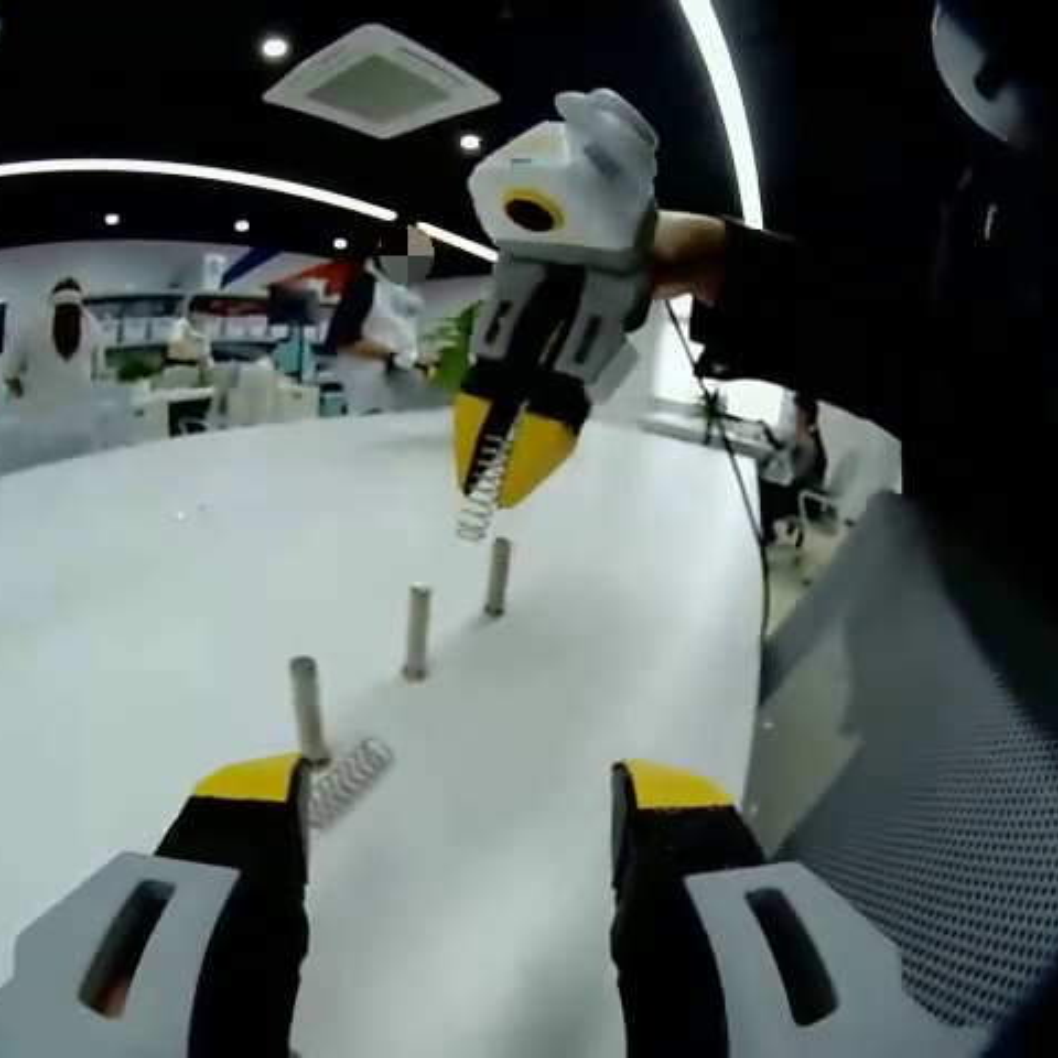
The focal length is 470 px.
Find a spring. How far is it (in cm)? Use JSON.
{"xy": [481, 505], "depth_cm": 22.3}
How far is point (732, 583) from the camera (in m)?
0.443
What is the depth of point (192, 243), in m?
3.379
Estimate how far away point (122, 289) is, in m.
2.929
